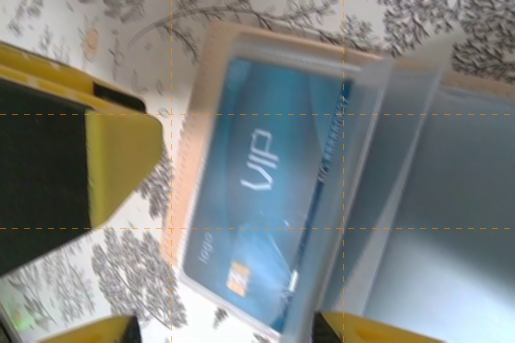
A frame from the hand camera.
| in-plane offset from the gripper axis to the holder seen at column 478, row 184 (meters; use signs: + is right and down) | (+0.07, -0.01) |
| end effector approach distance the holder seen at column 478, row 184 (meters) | 0.04 |
